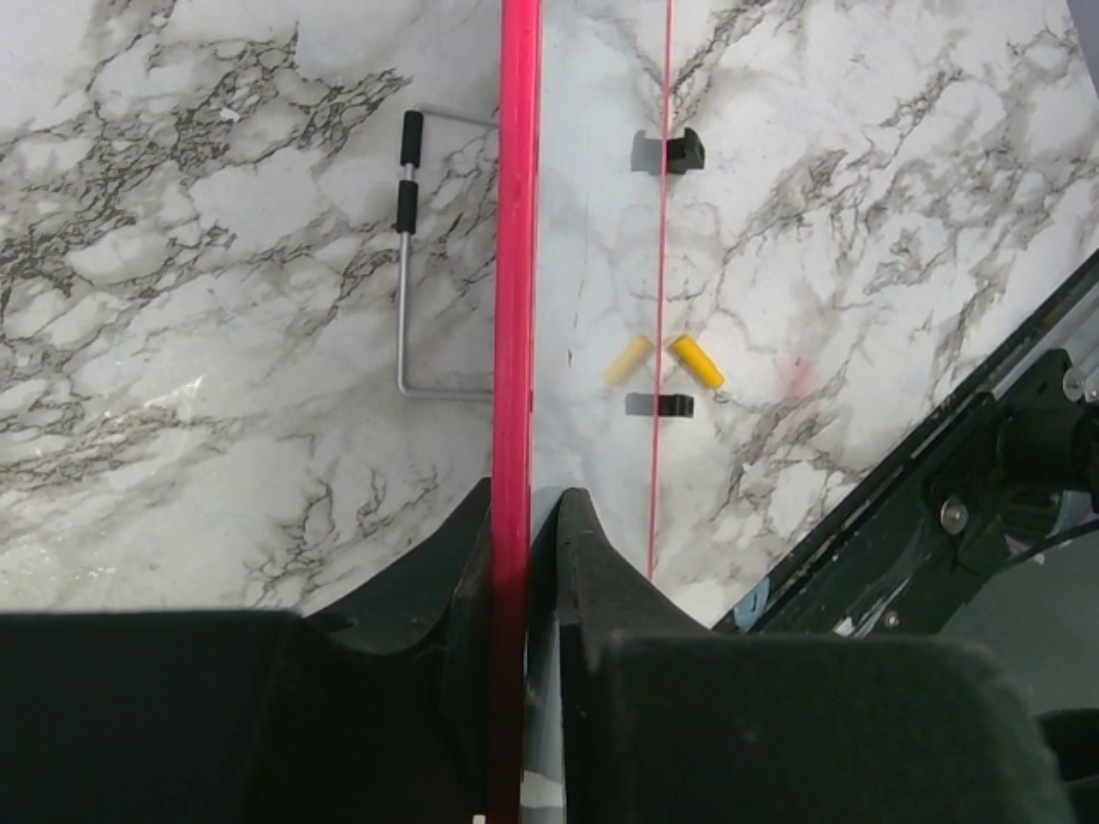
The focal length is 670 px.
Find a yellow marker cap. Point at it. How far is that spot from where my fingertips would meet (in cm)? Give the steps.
Where the fingertips would meet: pixel (525, 505), depth ≈ 14.9 cm
Yellow marker cap: pixel (689, 352), depth ≈ 41.8 cm
Forward = object depth − fingertip depth = 41.8 − 14.9 = 26.9 cm
Right of the fingertips ≈ 9.0 cm
Down from the fingertips ≈ -6.1 cm
Straight-line distance = √(forward² + right² + down²) = √(26.9² + 9.0² + (-6.1)²) = 29.0 cm
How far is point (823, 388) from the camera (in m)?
0.475
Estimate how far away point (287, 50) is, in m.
0.326
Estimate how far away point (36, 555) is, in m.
0.295
